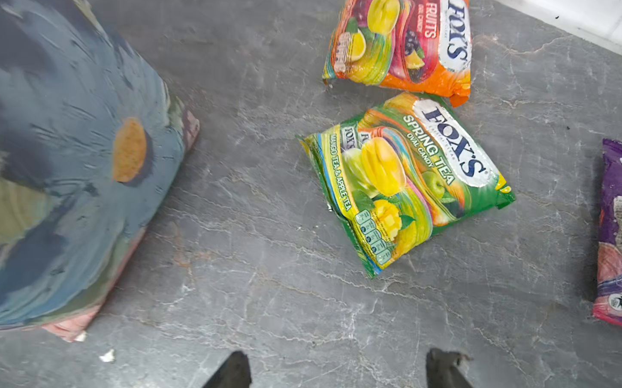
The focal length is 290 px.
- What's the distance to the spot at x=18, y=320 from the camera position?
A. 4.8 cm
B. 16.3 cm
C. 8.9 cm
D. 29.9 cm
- B.
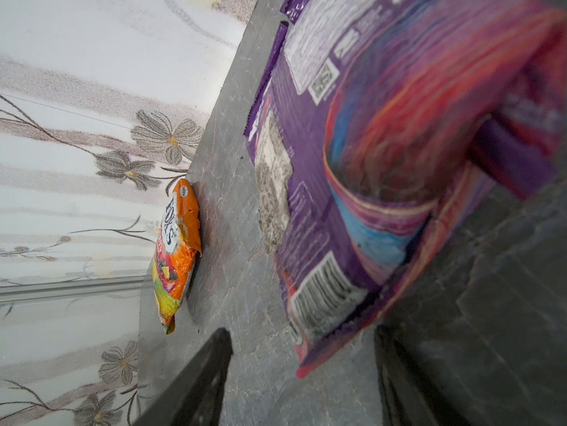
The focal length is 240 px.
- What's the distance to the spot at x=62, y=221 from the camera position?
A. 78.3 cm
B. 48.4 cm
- B.
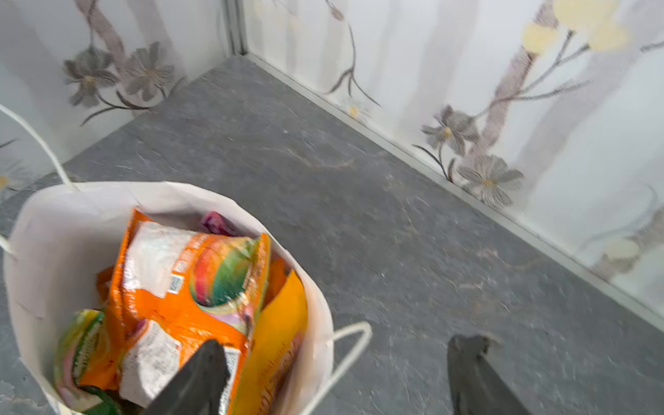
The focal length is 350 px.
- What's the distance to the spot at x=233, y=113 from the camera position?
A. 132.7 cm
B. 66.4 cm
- B.
